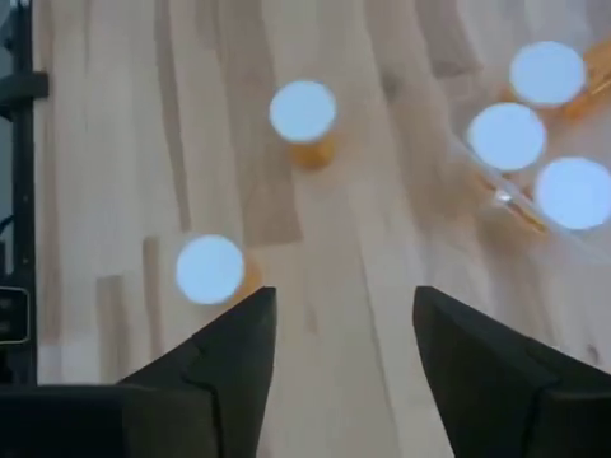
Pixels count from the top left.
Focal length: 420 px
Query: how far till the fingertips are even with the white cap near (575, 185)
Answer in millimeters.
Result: 144
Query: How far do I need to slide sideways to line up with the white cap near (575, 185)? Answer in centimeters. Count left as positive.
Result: -15.0
